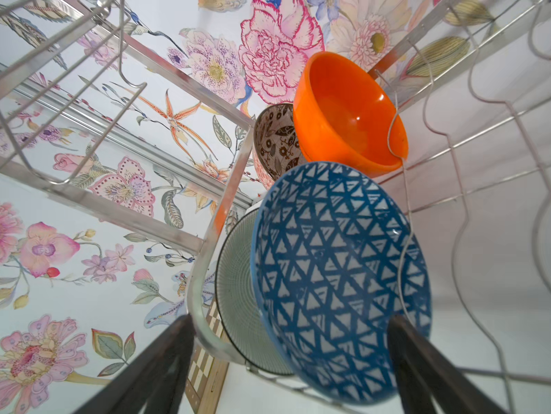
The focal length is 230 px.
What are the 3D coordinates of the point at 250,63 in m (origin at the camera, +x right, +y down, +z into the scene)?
(-0.038, -0.213, 0.365)

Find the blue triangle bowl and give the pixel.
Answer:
(334, 279)

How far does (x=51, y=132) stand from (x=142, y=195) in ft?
0.76

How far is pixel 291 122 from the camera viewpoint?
0.904ft

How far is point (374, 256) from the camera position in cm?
16.7

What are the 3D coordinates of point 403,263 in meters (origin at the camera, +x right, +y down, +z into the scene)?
(0.087, 0.035, 0.151)

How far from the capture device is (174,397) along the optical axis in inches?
3.32

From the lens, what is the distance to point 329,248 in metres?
0.17

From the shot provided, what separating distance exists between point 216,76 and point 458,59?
35.6cm

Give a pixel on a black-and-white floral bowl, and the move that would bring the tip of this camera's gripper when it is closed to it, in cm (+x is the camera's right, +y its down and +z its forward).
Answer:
[274, 140], offset (-0.6, -12.3, 18.0)

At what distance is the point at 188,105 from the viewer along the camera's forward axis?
487mm

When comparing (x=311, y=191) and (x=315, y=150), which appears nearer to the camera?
(x=311, y=191)

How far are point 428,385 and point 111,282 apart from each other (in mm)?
674

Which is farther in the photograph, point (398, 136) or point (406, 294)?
point (398, 136)

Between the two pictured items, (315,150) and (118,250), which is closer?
(315,150)

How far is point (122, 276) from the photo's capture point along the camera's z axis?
0.58 m

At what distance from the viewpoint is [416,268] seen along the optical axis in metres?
0.15

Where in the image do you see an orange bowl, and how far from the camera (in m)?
(344, 115), 0.228 m

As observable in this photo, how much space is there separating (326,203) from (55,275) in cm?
63.7

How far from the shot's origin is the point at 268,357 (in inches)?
5.89
